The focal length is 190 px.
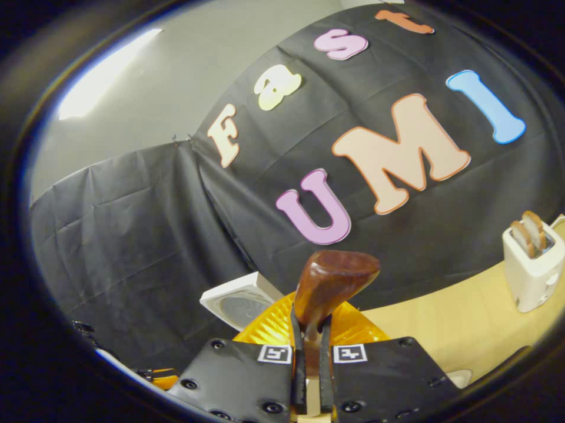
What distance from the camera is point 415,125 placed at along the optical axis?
15.67 inches

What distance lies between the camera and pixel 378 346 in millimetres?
55

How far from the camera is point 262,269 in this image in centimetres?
92.9

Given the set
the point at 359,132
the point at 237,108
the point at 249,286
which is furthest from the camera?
the point at 237,108

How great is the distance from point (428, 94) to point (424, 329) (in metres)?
0.762

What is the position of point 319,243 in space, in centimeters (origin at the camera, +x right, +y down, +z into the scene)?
(14.5, 14.5, 73.3)

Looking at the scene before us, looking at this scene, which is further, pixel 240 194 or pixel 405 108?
pixel 240 194

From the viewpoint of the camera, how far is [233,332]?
32.05 inches

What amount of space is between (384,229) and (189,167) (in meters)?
0.972

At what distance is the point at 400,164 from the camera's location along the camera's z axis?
0.470m

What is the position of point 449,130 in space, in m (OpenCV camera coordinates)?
(0.459, -0.274, 0.331)

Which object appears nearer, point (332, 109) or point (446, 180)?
point (446, 180)

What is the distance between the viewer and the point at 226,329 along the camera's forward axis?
811mm

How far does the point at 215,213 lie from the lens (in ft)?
2.948

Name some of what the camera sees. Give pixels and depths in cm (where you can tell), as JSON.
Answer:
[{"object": "spoon handle", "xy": [332, 282], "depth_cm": 7.2}, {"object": "holder", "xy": [532, 264]}, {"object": "cooker lid", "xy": [238, 302], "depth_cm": 39.5}]

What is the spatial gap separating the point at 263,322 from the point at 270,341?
0.018 m

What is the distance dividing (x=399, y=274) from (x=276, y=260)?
56.7 centimetres

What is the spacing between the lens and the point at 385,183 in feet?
1.698
